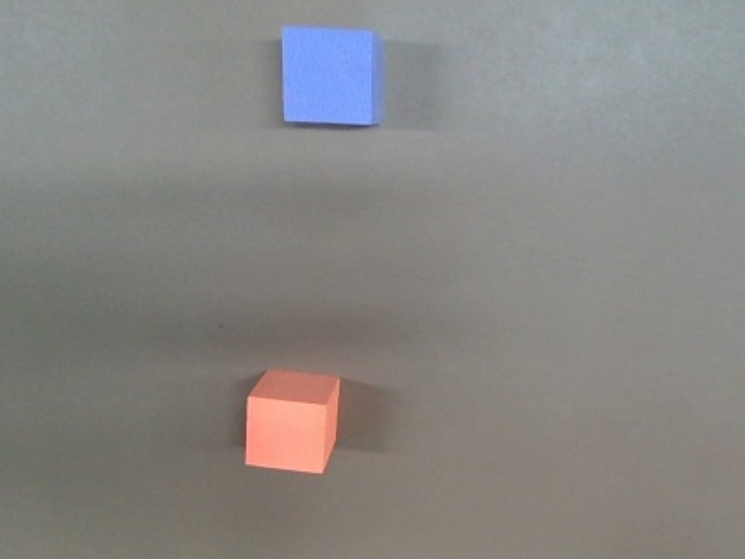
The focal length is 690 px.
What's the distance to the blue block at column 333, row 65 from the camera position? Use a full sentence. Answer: From the viewpoint of this photo, the blue block at column 333, row 65 is 45.2 centimeters away.
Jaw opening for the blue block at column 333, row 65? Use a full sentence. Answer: The width across the blue block at column 333, row 65 works out to 6.4 centimeters.
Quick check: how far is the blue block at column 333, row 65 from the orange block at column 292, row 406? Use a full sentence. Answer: The direct distance between the blue block at column 333, row 65 and the orange block at column 292, row 406 works out to 24.9 centimeters.
